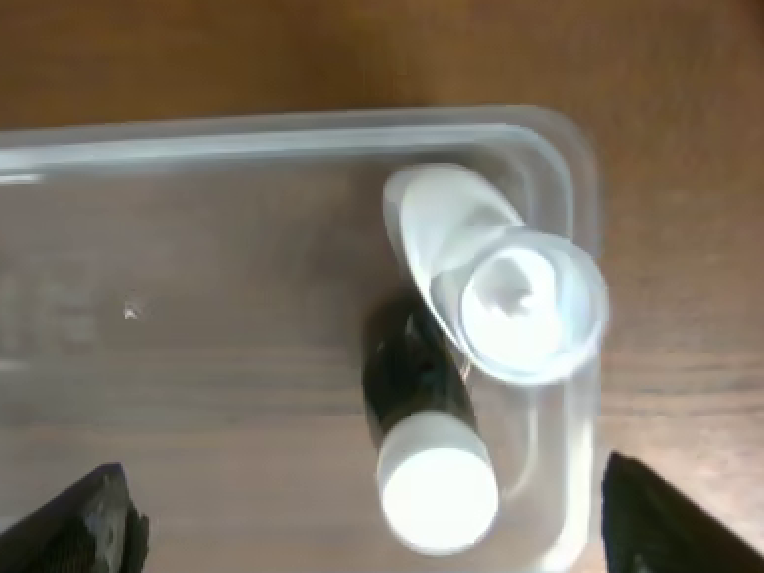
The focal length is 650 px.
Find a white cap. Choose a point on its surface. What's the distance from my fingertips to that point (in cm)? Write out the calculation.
Where the fingertips would meet: pixel (340, 499), depth: about 9.5 cm
White cap: pixel (437, 482), depth: about 16.1 cm
Forward = object depth - fingertip depth = 16.1 - 9.5 = 6.6 cm
Right of the fingertips: about 2.4 cm
Down from the fingertips: about 2.0 cm
Distance = sqrt(forward^2 + right^2 + down^2) = sqrt(6.6^2 + 2.4^2 + 2.0^2) = 7.3 cm
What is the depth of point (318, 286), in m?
0.271
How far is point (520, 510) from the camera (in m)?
0.285
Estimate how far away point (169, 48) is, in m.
0.258
